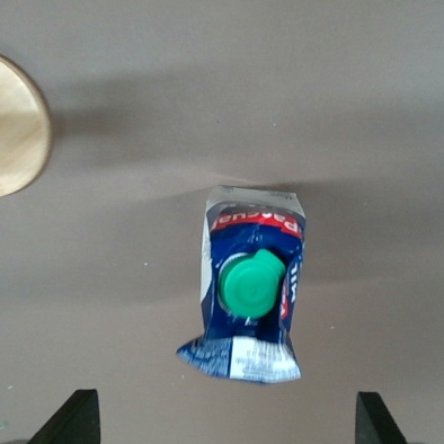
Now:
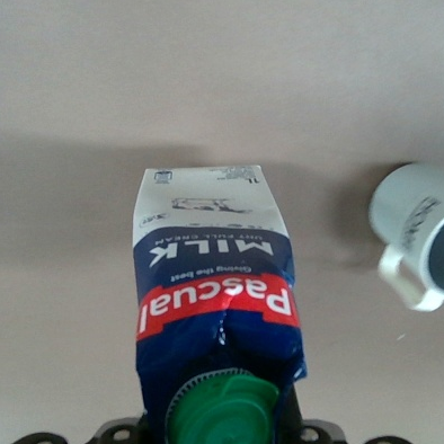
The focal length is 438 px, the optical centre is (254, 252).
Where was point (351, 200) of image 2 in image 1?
out of view
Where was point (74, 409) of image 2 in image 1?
out of view
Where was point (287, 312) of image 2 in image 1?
moved
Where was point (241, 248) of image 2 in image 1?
moved
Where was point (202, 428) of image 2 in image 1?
moved
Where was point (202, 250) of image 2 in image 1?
moved
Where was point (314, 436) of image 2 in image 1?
on the gripper
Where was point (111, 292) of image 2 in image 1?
out of view
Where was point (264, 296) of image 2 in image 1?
moved
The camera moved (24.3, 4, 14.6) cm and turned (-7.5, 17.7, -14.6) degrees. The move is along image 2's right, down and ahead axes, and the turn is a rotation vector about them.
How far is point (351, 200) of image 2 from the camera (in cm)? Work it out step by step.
Same point in image 1: out of view, so can't triangulate
Estimated depth ≈ 38.3 cm
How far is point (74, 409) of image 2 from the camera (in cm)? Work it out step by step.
Same point in image 1: out of view, so can't triangulate
Estimated depth ≈ 42.8 cm
